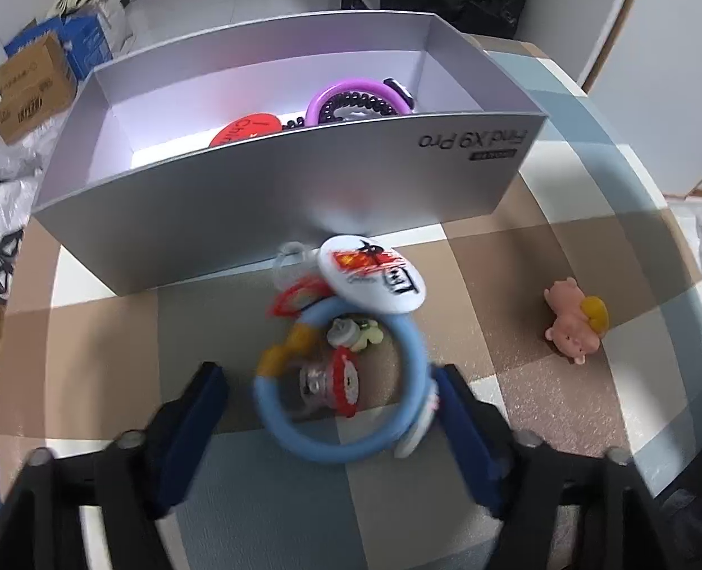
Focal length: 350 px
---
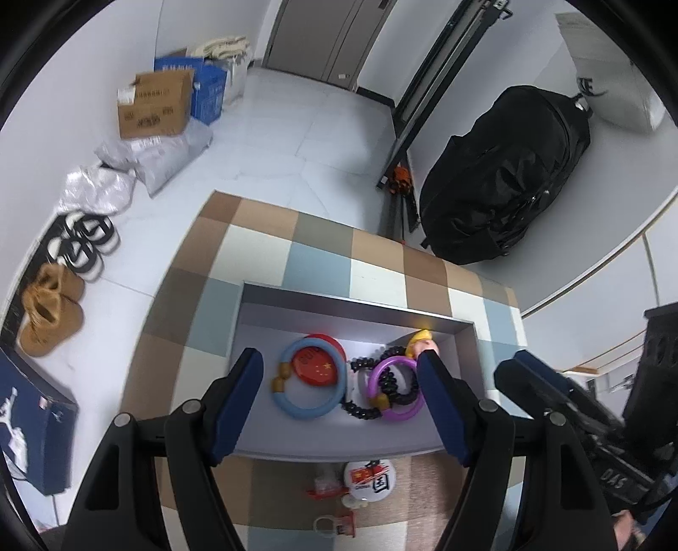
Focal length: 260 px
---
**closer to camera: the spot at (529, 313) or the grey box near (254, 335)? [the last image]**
grey box near (254, 335)

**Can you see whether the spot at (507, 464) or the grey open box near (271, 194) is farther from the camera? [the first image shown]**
grey open box near (271, 194)

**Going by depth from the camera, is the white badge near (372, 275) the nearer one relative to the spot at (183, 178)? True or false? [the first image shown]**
False.

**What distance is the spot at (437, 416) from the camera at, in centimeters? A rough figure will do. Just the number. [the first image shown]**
11

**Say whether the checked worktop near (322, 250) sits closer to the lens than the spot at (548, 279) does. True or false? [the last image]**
True.

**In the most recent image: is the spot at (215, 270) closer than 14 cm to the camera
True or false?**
False.

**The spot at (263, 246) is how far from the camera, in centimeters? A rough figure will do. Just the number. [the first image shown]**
13

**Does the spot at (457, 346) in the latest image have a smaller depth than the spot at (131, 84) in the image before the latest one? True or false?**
False.

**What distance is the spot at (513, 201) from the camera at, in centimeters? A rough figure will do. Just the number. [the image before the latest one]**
16

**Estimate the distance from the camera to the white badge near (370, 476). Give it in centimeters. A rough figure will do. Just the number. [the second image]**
16

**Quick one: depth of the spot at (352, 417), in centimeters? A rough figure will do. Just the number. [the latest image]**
18

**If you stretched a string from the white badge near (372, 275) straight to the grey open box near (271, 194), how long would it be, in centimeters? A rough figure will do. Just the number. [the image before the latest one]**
4

